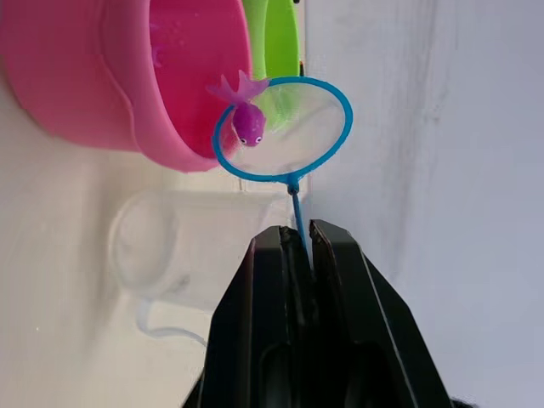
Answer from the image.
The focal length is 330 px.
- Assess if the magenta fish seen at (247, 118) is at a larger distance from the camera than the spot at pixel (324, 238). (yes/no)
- Yes.
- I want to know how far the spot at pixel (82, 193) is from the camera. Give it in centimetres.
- About 22.3 centimetres.
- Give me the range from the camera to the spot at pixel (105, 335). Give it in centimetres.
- About 25.3 centimetres.
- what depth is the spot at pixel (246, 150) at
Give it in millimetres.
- About 174 millimetres.
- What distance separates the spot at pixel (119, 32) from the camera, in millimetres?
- About 125 millimetres.
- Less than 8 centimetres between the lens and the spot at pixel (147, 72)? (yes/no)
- No.
